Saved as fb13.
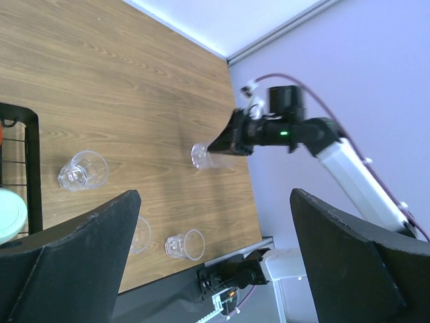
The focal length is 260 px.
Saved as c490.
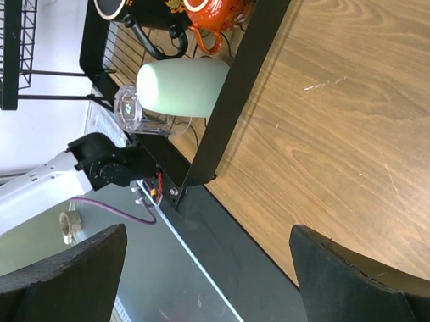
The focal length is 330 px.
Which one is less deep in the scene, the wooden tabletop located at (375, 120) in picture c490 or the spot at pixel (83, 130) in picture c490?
the wooden tabletop located at (375, 120) in picture c490
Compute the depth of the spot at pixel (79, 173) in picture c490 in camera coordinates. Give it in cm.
50.4 centimetres
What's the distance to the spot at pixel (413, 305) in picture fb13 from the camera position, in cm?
6.0 centimetres
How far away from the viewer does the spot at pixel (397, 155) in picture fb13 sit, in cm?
73.8 centimetres
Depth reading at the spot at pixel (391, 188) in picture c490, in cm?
32.6 centimetres
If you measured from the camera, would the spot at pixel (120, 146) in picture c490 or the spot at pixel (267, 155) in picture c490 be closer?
the spot at pixel (267, 155) in picture c490
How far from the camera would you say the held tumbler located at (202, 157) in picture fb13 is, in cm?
68.7 centimetres
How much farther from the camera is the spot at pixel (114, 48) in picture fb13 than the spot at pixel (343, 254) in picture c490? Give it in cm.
51.9 centimetres
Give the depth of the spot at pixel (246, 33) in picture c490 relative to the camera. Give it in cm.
35.5 centimetres
